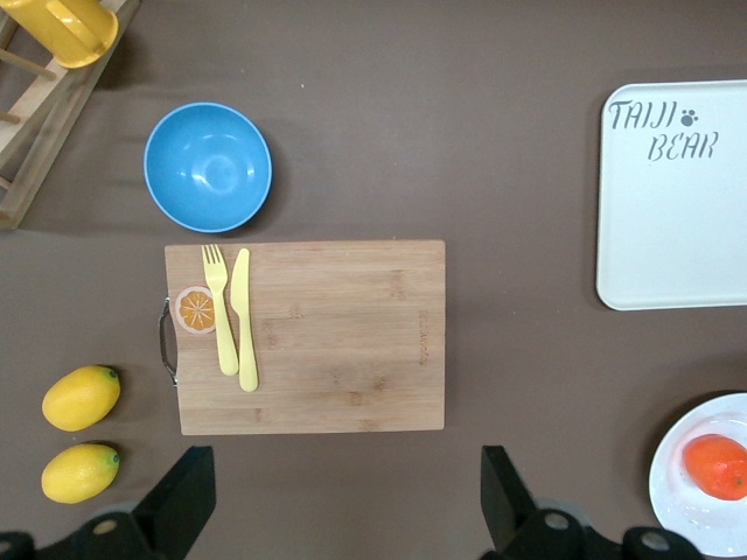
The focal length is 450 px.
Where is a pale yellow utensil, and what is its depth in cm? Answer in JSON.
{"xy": [216, 274], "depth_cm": 52.8}
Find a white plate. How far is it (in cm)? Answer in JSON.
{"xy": [672, 163], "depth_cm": 53.3}
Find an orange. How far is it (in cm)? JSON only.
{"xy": [193, 308], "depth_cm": 53.6}
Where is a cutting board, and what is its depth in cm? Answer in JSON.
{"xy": [348, 314], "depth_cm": 54.2}
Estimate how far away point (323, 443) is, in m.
0.579
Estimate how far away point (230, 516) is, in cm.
59.1
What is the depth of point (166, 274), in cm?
54.6
